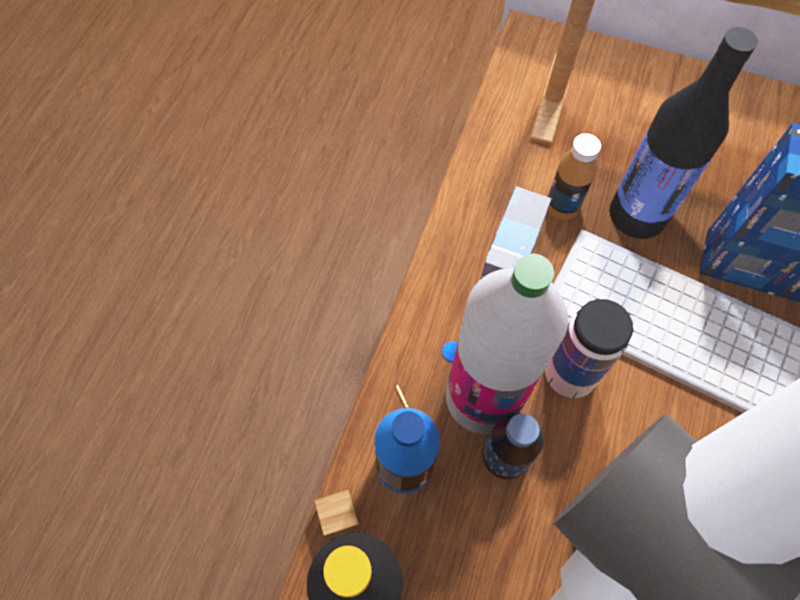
Tell which is farther away: the spot at column 743, row 454 or the bottle at column 406, row 450. Tell me briefly. The bottle at column 406, row 450 is the more distant one.
Which sits in front relative to the camera, the cube at column 336, row 514 or the spot at column 656, row 86? Tell me briefly. I'd say the cube at column 336, row 514.
The jar at column 589, row 347 vs the spot at column 384, row 559: is the first one farther from the camera? yes
Pick the nearer of the spot at column 192, row 574 and the spot at column 309, row 279. Tell me briefly. It looks like the spot at column 192, row 574 is nearer.
Depth of the spot at column 465, row 5 from the viewer? Tell me briefly. The camera is 215.6 cm from the spot at column 465, row 5.
Tell me the distance from the viewpoint to the spot at column 141, row 482. Tell me briefly. I'd estimate 153.6 cm.
Now find how far the spot at column 656, row 86 is from the jar at column 589, row 347. Tell me briefly. About 51.6 cm apart.
